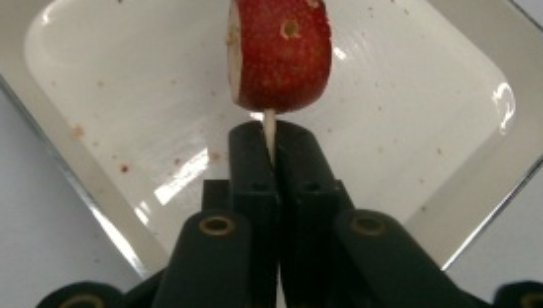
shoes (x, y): Not in view.
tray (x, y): (111,156)
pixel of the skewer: (269,127)
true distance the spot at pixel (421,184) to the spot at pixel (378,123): 0.9 in.
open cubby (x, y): Open cubby not visible.
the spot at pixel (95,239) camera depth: 4.7 in.
